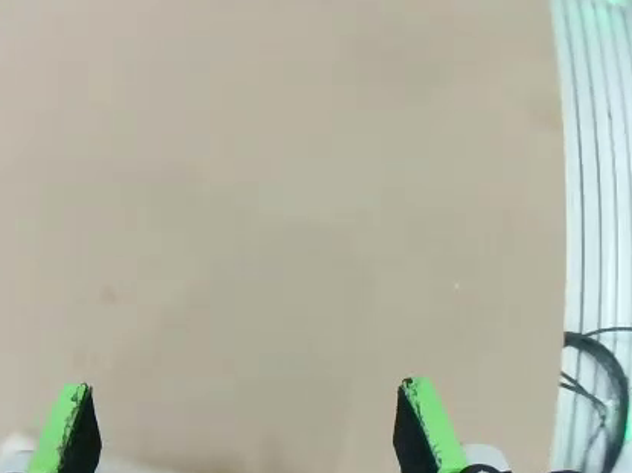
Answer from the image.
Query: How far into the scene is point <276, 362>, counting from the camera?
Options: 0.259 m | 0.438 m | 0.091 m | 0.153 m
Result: 0.438 m
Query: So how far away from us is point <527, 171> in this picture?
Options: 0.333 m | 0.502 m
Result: 0.502 m
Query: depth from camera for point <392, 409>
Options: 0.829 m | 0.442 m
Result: 0.442 m
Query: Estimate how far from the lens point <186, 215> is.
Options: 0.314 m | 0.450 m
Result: 0.450 m
